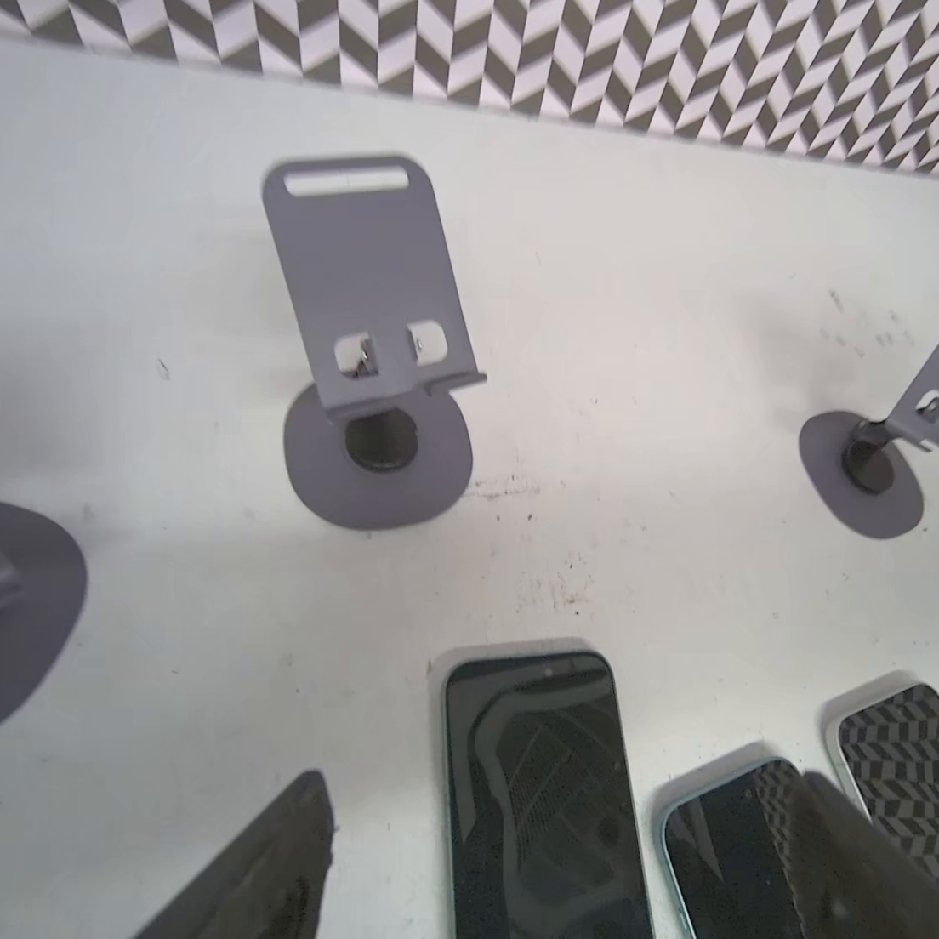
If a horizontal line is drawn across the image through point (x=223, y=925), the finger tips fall above it.
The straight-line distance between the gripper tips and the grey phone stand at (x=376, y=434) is 0.202 m.
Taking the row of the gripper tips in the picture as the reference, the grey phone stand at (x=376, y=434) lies above it.
